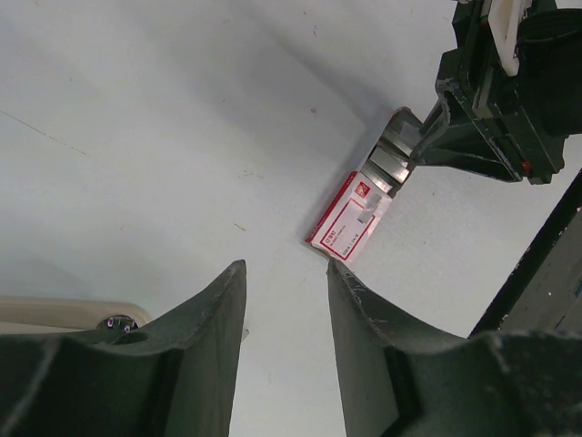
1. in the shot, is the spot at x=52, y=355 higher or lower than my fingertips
Lower
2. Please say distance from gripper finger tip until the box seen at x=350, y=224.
124mm
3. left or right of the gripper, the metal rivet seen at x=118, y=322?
Left
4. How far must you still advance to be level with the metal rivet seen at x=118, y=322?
14mm
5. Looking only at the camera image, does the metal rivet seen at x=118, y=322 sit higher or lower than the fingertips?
Lower
